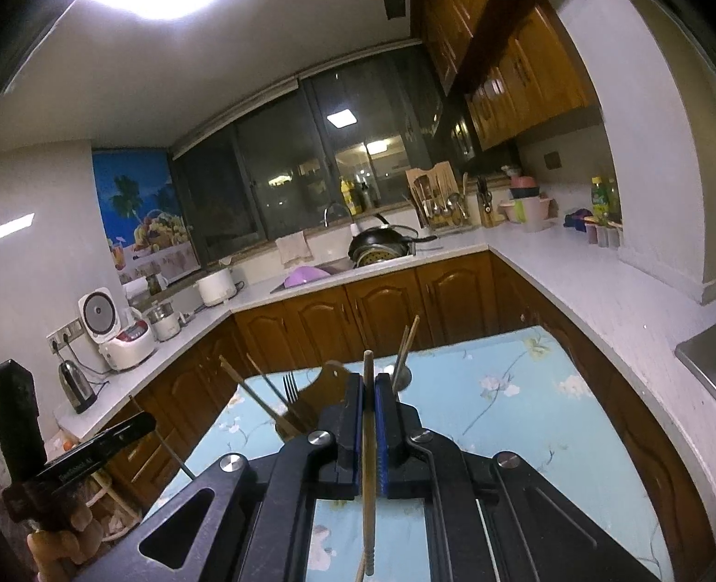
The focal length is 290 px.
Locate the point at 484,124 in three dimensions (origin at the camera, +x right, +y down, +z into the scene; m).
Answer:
(0.723, -0.984, 1.337)

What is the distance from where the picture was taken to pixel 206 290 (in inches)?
67.52

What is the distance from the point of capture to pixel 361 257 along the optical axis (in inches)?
55.68

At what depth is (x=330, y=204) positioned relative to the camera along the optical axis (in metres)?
1.770

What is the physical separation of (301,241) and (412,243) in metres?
0.779

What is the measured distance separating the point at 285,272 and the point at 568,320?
1780 mm

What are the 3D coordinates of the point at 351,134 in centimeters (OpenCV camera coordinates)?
(-4.8, -108.6, 177.3)

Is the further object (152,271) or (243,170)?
(243,170)

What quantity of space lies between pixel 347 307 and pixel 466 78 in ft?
4.654

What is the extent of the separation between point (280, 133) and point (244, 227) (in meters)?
0.793

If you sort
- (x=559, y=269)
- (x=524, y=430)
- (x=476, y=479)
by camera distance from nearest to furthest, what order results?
(x=476, y=479)
(x=524, y=430)
(x=559, y=269)

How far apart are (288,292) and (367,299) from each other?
410mm

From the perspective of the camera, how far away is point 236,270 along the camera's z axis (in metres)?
2.061

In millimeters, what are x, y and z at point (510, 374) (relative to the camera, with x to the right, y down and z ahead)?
(273, 146, 442)

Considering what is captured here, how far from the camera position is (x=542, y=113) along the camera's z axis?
27.22 inches

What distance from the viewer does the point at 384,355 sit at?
1.449 m

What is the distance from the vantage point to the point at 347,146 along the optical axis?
1803 mm

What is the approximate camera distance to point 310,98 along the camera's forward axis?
1.718m

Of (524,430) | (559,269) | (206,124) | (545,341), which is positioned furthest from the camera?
(206,124)

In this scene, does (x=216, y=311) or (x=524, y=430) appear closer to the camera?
(x=524, y=430)

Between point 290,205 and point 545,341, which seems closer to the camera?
point 545,341

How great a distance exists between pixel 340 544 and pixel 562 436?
0.326 m

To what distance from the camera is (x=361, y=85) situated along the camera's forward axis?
64.41 inches
